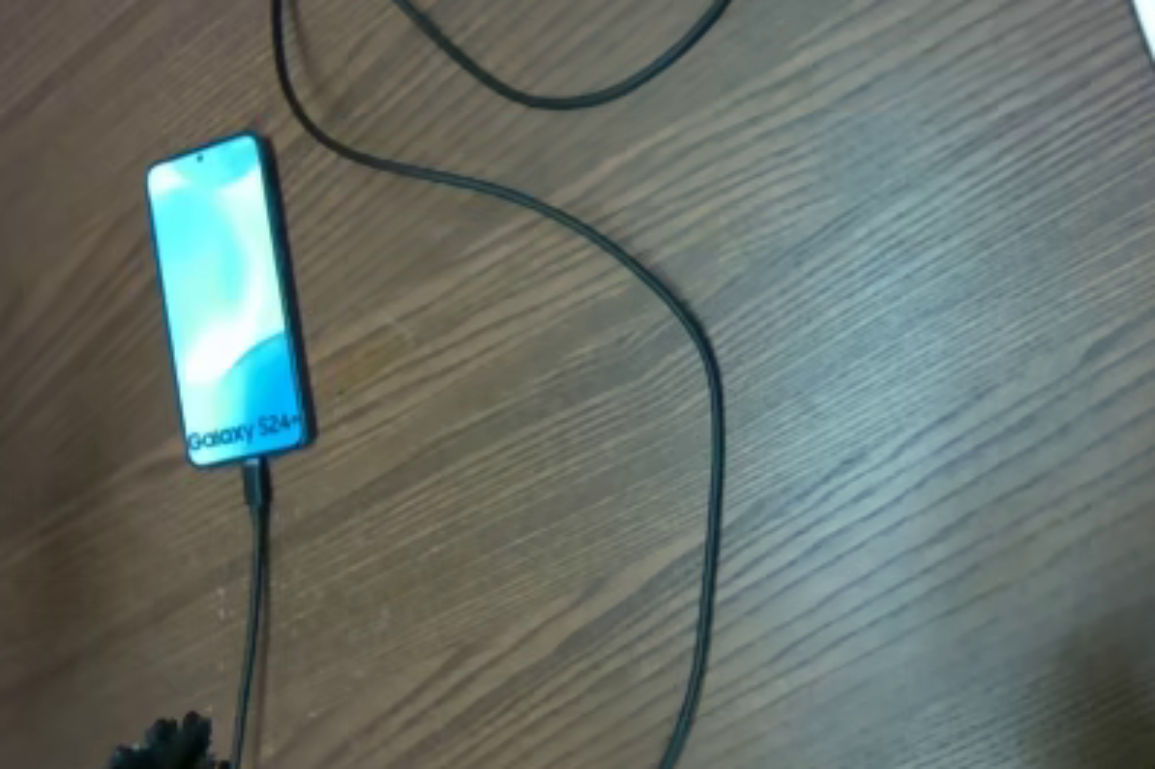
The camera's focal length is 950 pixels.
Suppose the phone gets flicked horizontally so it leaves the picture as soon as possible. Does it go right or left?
left
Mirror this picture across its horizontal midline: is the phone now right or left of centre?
left
